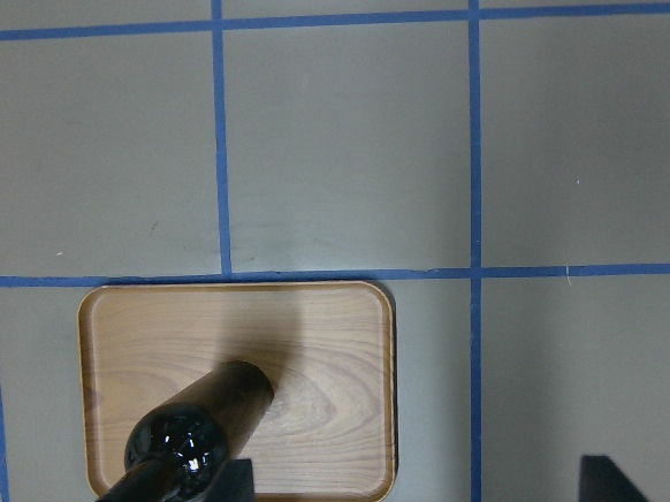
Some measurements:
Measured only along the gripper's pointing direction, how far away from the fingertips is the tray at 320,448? Approx. 35.9 cm.
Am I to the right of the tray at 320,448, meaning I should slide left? yes
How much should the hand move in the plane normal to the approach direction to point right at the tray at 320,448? 6.4 cm to the left; 15.1 cm down.
